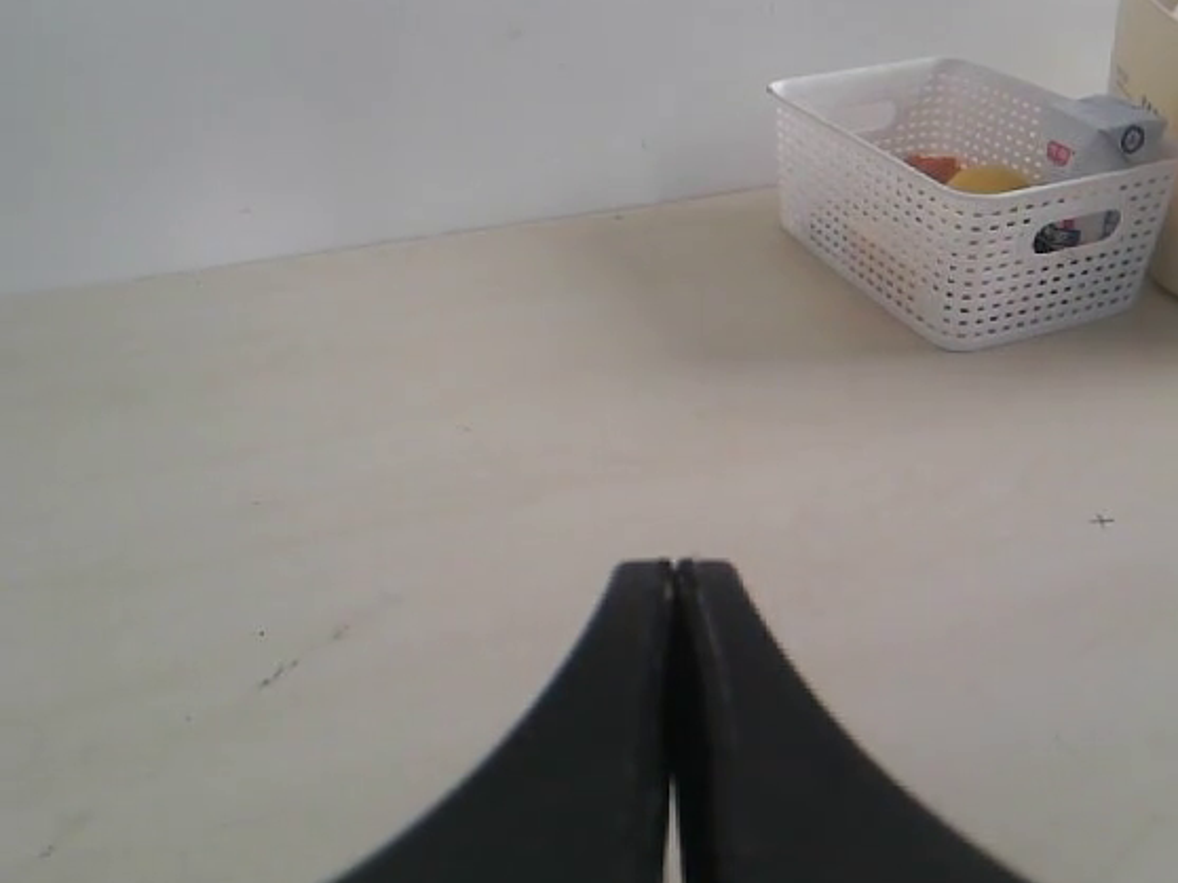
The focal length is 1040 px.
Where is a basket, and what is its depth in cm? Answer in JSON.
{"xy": [944, 256], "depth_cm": 51.4}
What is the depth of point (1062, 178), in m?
0.541
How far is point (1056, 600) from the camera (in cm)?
38.5
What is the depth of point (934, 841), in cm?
6.7
